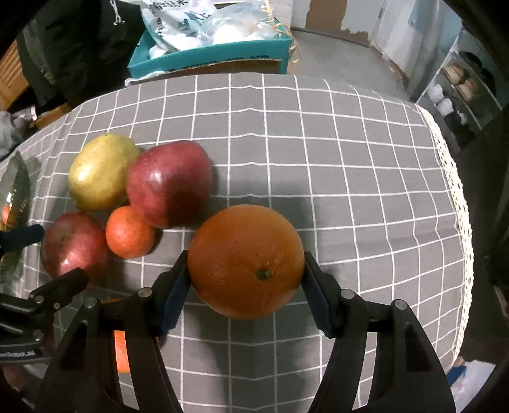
gripper opening for the orange at (246, 254): 6.0 cm.
shallower of the orange at (246, 254) and the apple at (170, 178): The orange.
which farther the yellow fruit at (98, 172) vs the grey checked cloth at (347, 161): The grey checked cloth.
